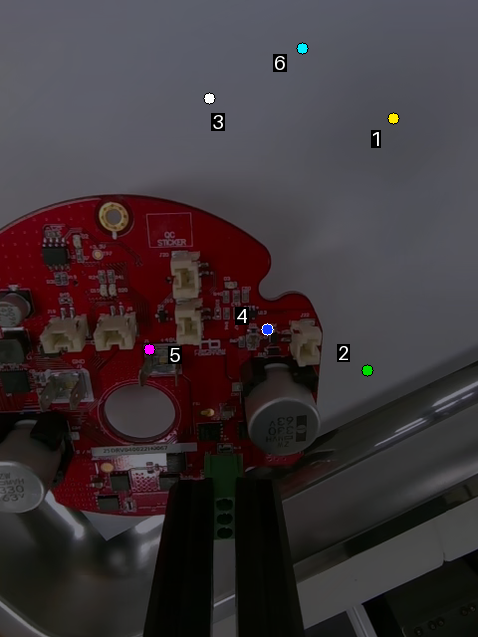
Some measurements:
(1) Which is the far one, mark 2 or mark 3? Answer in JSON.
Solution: {"estimate": "mark 2"}
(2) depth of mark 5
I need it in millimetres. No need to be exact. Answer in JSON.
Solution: {"estimate_mm": 100}
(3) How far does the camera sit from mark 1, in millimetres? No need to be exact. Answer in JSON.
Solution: {"estimate_mm": 110}
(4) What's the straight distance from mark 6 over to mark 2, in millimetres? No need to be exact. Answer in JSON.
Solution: {"estimate_mm": 104}
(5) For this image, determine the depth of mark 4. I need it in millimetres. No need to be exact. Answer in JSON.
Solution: {"estimate_mm": 103}
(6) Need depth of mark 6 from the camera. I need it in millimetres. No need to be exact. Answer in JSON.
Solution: {"estimate_mm": 100}
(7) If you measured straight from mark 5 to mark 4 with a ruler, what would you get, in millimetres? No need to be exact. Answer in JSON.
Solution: {"estimate_mm": 31}
